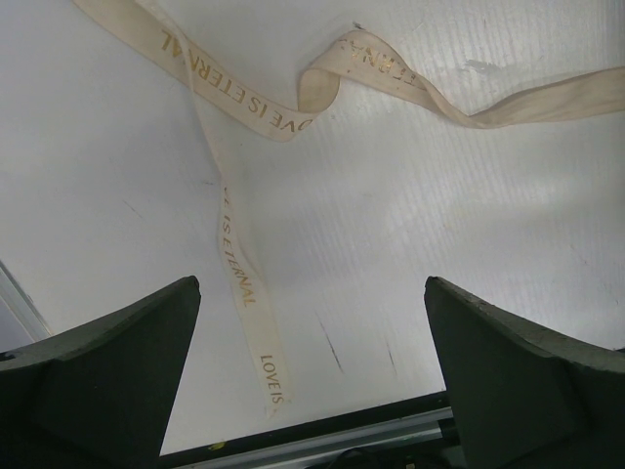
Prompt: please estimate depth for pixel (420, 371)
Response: Looking through the camera, pixel (420, 371) is about 0.300 m away.

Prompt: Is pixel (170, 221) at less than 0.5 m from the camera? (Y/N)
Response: Y

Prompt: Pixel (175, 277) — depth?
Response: The camera sees pixel (175, 277) at a depth of 0.275 m.

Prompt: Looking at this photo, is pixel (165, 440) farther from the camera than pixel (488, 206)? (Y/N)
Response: Y

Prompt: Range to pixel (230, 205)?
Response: Pixel (230, 205) has a depth from the camera of 0.251 m.

